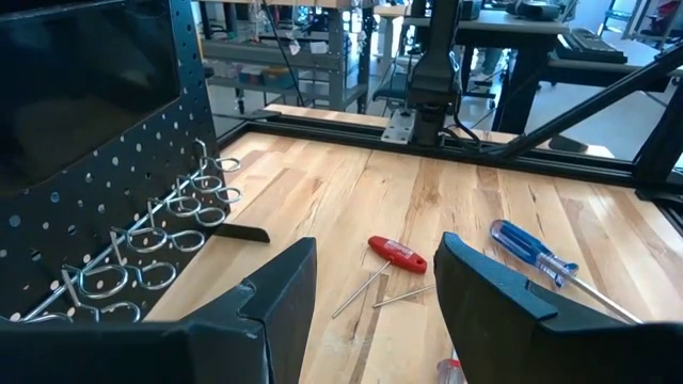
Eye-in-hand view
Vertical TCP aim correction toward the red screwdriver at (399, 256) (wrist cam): down
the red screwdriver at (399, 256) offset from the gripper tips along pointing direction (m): 0.251
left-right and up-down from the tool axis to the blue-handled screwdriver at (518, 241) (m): right: 0.197, down: 0.138
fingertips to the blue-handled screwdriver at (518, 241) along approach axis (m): 0.274
